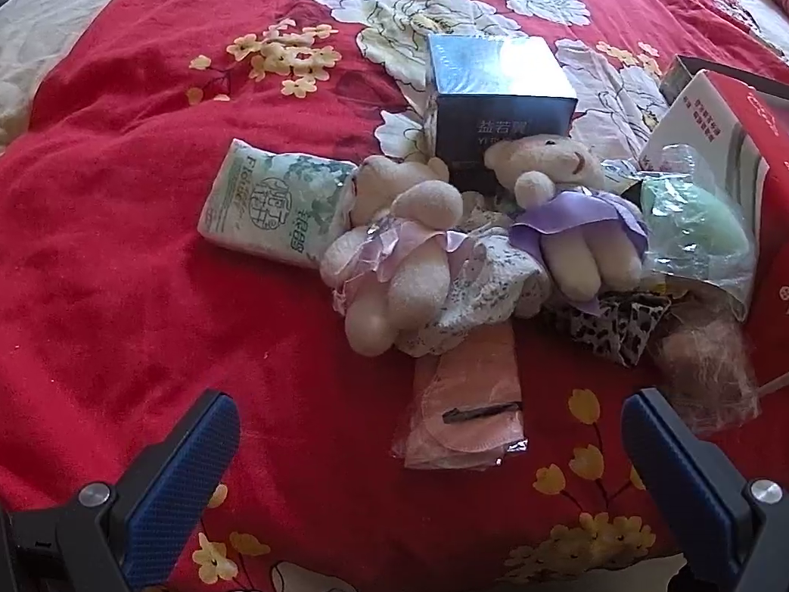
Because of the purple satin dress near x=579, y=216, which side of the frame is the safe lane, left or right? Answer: Left
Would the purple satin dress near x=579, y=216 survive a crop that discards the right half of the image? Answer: No
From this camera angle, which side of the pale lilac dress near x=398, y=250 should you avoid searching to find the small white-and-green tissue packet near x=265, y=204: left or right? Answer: Right
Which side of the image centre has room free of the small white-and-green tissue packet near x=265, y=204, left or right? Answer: Right
